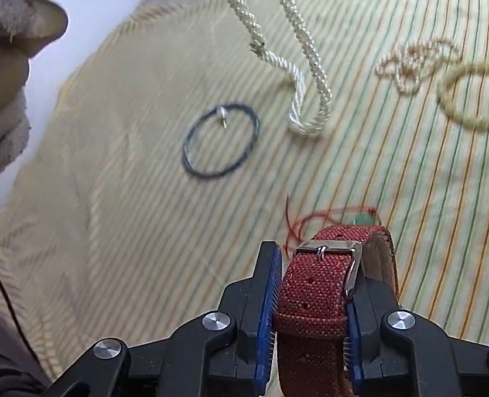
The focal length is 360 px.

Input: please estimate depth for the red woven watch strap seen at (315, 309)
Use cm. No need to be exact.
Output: 8
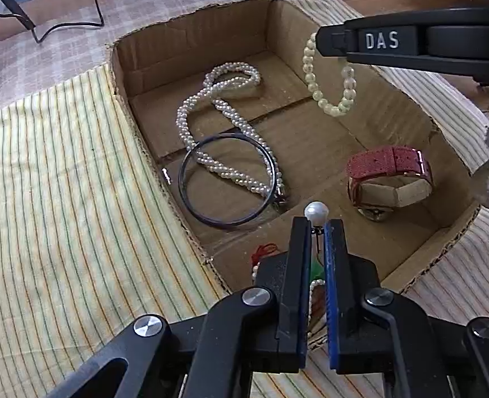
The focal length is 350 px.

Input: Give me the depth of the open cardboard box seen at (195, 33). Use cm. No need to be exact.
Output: 28
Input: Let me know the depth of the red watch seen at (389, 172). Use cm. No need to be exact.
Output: 19
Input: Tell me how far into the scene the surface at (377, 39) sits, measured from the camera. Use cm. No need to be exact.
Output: 10
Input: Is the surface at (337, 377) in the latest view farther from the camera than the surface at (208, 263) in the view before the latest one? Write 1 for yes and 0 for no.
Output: 0
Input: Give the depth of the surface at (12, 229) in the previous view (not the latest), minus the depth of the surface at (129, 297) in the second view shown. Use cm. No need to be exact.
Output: 19
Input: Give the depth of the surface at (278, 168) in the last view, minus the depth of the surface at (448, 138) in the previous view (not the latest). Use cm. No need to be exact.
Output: 7
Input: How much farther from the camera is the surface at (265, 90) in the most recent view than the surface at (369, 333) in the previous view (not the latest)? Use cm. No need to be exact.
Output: 22
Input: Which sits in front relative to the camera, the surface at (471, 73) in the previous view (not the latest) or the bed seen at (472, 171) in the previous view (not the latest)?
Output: bed seen at (472, 171) in the previous view (not the latest)
